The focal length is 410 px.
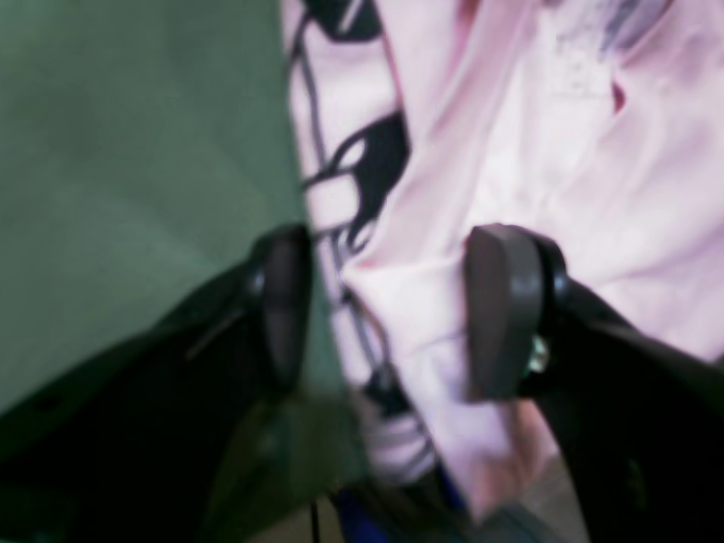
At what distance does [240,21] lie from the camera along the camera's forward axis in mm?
105

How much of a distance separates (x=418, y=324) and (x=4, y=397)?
97mm

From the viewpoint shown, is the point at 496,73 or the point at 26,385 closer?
the point at 26,385

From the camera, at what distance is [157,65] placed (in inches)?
3.90

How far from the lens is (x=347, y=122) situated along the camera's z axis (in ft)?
0.366

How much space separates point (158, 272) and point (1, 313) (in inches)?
1.21

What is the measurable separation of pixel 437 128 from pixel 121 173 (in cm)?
8.0

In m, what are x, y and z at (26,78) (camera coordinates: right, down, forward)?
(-0.069, -0.040, 0.090)

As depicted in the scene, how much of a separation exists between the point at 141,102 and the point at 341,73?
0.048m

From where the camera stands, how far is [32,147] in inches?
3.59

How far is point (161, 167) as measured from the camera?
0.102m

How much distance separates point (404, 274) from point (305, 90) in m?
0.055

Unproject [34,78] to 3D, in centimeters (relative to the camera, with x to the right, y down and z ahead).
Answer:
(-6.8, -4.0, 9.0)

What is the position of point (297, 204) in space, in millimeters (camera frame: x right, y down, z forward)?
(-18, -19, 119)

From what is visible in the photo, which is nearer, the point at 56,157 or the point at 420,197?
the point at 56,157

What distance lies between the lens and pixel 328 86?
11.0 centimetres

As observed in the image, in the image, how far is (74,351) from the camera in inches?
3.93

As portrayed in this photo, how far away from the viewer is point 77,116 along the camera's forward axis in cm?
9.4

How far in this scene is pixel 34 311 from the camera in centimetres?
9.5
